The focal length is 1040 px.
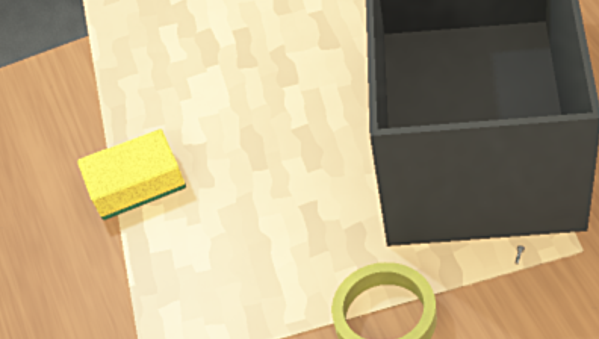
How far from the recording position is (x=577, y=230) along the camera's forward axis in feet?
3.271

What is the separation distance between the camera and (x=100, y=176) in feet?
3.565

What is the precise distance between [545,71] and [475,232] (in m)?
0.235

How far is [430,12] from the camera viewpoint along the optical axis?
117.5 cm

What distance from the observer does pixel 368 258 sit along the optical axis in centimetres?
101.9

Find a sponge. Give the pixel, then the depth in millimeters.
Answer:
(132, 174), 1081 millimeters

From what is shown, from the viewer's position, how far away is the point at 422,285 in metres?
0.961

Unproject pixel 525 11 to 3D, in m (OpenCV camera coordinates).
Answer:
(0.256, -0.180, 1.167)

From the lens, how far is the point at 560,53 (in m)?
1.065

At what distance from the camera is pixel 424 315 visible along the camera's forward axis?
3.086ft

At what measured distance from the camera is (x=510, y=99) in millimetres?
1114

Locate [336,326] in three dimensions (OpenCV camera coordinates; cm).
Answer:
(3.4, 14.4, 94.9)
